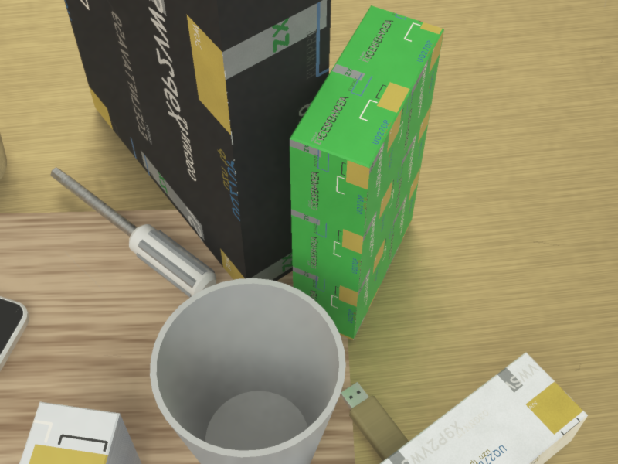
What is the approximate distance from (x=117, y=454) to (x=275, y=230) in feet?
0.51

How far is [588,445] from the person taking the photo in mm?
515

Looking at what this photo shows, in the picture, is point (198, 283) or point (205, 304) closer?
point (205, 304)

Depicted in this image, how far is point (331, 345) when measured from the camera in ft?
1.46

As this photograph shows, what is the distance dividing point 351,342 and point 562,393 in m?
0.13

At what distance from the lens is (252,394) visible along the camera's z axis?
0.53 m

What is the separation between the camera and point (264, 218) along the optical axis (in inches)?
19.95

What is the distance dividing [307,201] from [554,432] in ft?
0.58

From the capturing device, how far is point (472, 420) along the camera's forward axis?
481 millimetres

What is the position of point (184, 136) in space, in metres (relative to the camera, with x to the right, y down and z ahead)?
(-0.067, -0.051, 0.499)

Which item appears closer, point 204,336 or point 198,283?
point 204,336

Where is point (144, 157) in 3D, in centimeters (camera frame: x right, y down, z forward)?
(-10.6, -4.8, 59.9)

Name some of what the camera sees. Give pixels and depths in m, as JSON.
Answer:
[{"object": "screwdriver", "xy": [149, 243], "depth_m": 0.562}, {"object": "USB stick", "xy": [373, 421], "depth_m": 0.511}]

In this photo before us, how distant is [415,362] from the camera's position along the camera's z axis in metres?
0.54

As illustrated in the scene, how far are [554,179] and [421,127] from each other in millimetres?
157

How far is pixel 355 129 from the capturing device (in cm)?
41.9

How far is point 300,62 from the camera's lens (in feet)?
1.40

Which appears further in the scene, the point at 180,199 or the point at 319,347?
the point at 180,199
